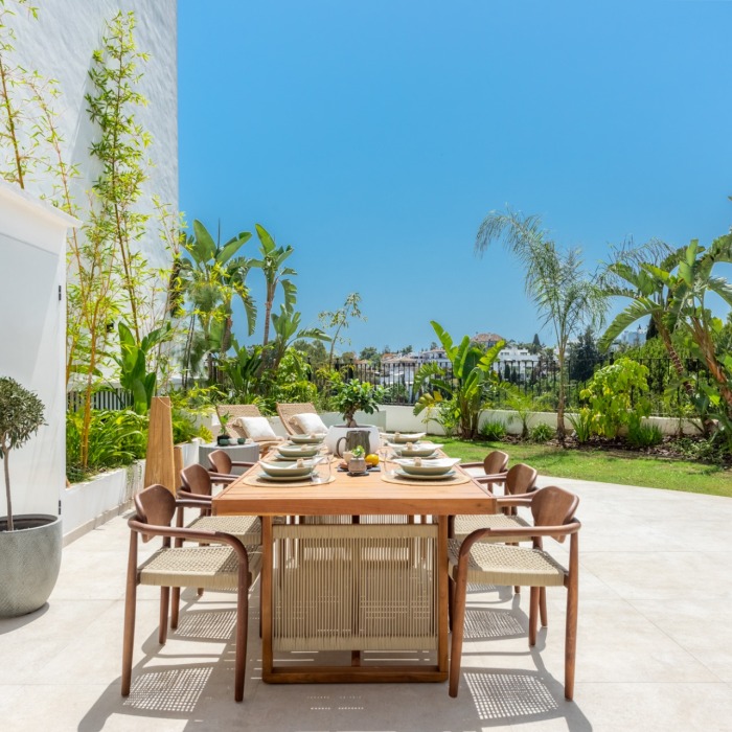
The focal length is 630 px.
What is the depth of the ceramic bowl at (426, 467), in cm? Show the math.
Opposite edges: (395, 463), (458, 461)
Physical size ~ 30.2 cm
Size in pixels = sqrt((458 - 395)**2 + (463 - 461)**2) = 63 px
Depth = focal length * physical size / size in pixels = 630 * 30.2 / 63 = 302.0 cm
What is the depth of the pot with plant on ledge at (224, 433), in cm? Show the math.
Opposite edges: (223, 414), (223, 446)
Physical size ~ 33.4 cm
Size in pixels = 446 - 414 = 32 px
Depth = focal length * physical size / size in pixels = 630 * 33.4 / 32 = 657.6 cm
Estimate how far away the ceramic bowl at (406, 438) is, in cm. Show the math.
Opposite edges: (386, 437), (424, 437)
Physical size ~ 25.8 cm
Size in pixels = 424 - 386 = 38 px
Depth = focal length * physical size / size in pixels = 630 * 25.8 / 38 = 427.7 cm
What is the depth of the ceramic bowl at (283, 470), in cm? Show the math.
Opposite edges: (261, 470), (314, 469)
Physical size ~ 24.8 cm
Size in pixels = sqrt((314 - 261)**2 + (470 - 469)**2) = 53 px
Depth = focal length * physical size / size in pixels = 630 * 24.8 / 53 = 294.8 cm
